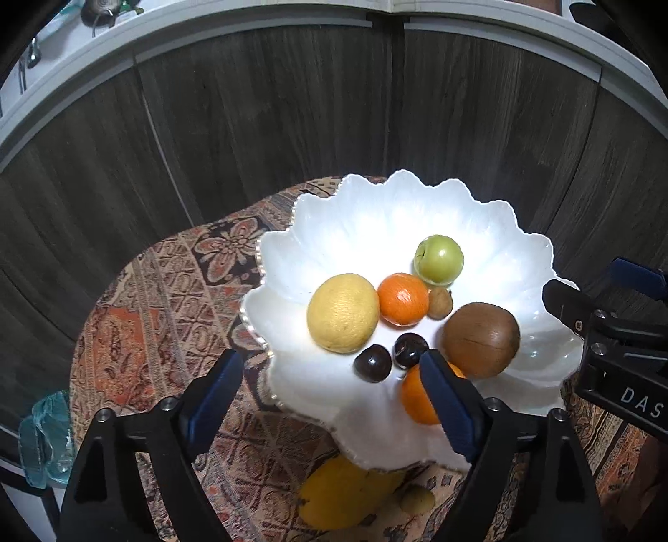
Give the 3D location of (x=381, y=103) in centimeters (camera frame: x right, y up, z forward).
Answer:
(10.5, 37.3, 43.2)

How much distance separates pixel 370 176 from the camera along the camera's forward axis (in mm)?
386

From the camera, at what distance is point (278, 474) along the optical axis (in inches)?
5.79

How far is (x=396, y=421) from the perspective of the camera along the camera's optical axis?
156 millimetres

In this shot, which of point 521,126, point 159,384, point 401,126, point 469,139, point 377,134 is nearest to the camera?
point 159,384

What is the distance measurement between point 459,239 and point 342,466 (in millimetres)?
248

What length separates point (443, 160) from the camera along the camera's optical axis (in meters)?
0.410

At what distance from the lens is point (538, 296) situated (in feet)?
0.614

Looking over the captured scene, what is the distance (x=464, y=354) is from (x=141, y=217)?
1.517 ft

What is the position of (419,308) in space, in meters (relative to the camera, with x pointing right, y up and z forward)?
(0.069, -0.020, 0.191)

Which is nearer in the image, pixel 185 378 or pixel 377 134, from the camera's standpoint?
pixel 185 378

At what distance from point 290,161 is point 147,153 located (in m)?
0.252

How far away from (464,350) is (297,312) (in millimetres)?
131

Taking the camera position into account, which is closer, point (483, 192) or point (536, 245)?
point (536, 245)

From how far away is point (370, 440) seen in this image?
0.126m

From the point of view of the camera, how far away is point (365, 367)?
0.174m

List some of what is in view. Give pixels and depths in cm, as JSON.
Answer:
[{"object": "yellow fruit", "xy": [347, 496], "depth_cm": 11.5}, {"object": "white scalloped bowl", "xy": [376, 217], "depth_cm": 26.8}, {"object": "green apple", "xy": [439, 259], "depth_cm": 20.6}, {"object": "small brown fruit", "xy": [441, 303], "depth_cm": 20.2}, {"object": "yellow lemon", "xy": [342, 313], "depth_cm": 17.1}, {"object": "brown kiwi", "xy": [480, 340], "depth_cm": 15.3}]

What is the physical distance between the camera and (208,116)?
0.289m
